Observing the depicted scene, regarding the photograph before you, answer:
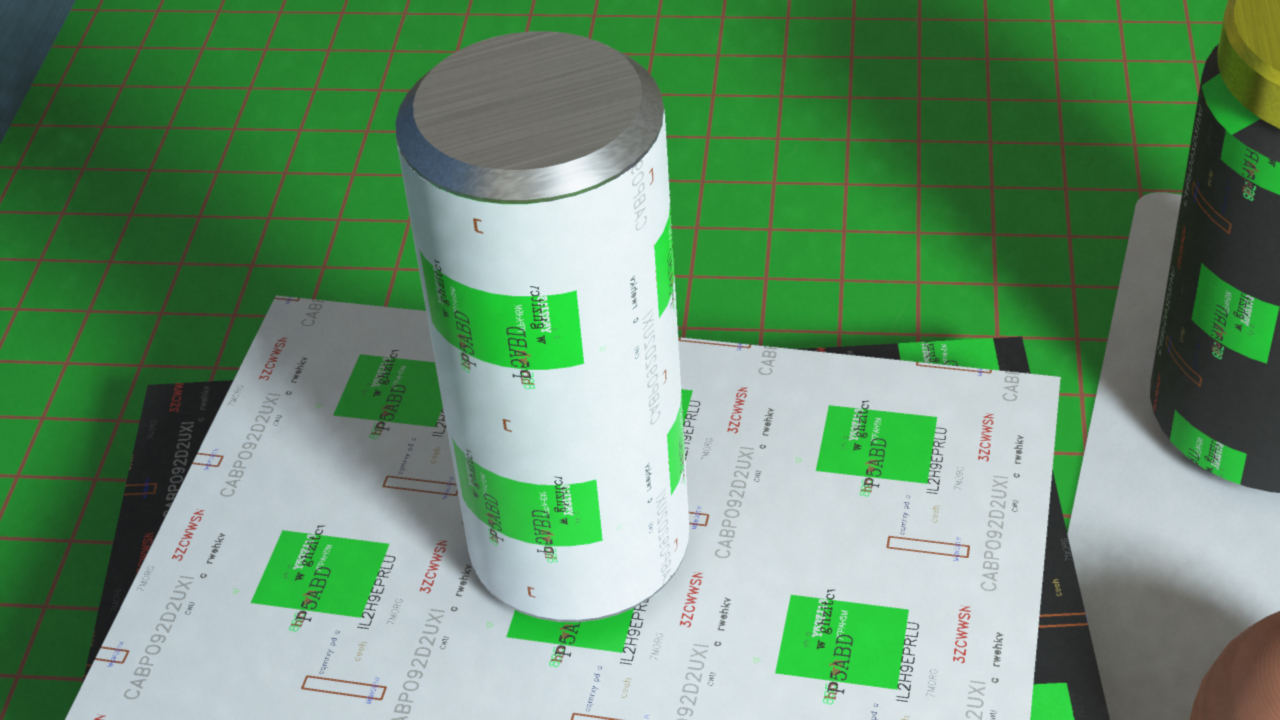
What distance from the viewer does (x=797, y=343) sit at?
1.971 ft

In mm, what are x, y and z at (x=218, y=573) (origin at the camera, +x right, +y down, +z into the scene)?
(-102, 52, 490)

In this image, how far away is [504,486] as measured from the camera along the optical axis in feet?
1.44

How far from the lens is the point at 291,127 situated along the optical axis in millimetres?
691

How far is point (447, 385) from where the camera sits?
0.43m

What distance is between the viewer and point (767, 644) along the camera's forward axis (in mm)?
465

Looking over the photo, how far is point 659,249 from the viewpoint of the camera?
1.344 feet

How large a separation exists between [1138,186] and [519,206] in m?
0.32

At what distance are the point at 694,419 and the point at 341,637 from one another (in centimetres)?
10.7

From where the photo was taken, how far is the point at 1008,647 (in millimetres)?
461

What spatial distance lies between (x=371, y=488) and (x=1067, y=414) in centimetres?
20.0

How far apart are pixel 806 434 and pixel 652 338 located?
4.02 inches

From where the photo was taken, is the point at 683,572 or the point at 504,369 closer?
the point at 504,369

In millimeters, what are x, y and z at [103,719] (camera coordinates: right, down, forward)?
(-122, 82, 460)

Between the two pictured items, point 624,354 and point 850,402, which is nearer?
point 624,354

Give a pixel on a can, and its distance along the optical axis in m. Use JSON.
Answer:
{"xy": [552, 316], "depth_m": 0.401}

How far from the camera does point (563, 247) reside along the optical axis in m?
0.39

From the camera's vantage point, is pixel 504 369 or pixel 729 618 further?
pixel 729 618
